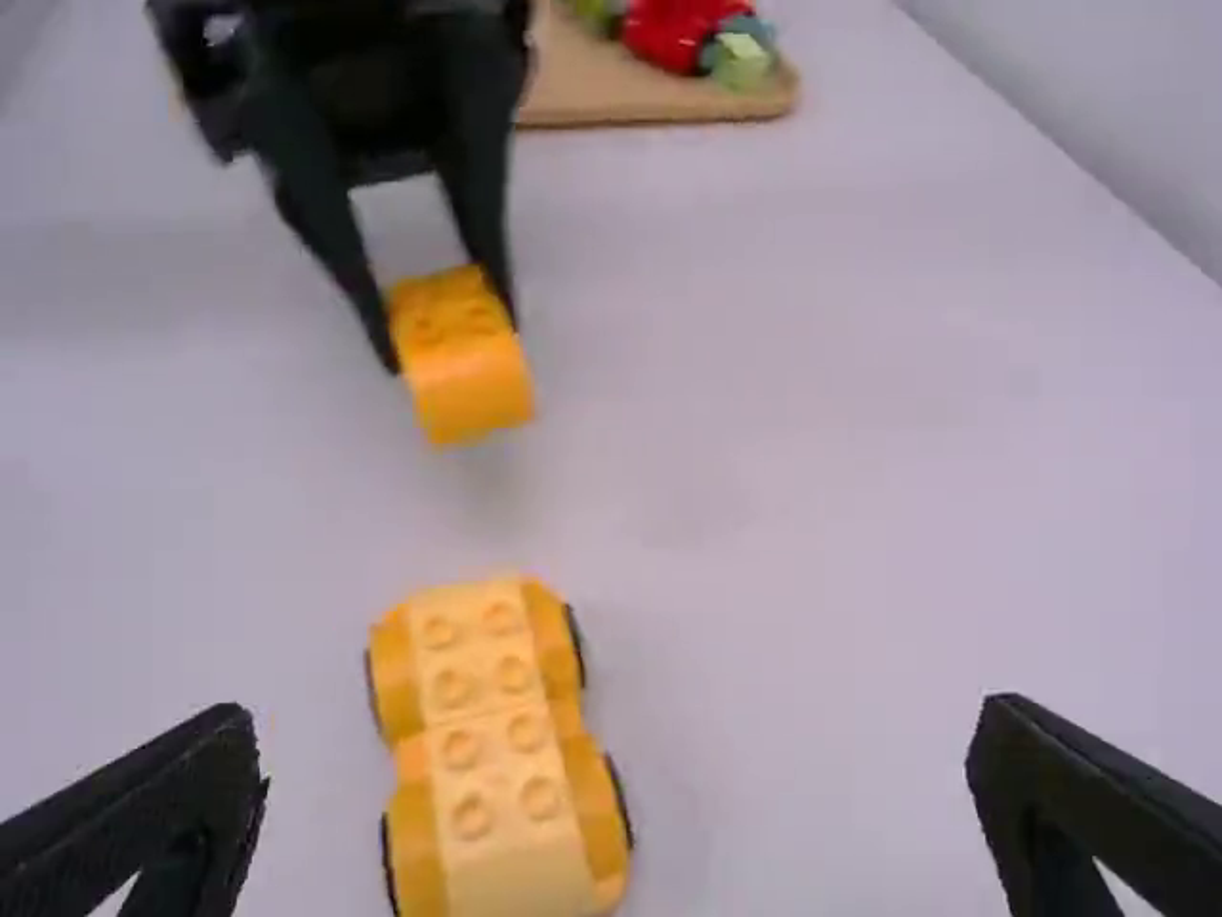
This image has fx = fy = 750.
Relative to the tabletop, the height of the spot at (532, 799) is 3.6 cm.
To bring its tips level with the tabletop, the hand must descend 13.1 cm.
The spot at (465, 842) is 3.6 cm above the tabletop.
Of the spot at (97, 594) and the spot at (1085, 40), the spot at (97, 594) is lower.
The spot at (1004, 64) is 0.0 cm above the tabletop.
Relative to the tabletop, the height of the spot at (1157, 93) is 4.2 cm.
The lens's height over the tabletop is 22.7 cm.
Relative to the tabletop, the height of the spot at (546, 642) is 3.0 cm.
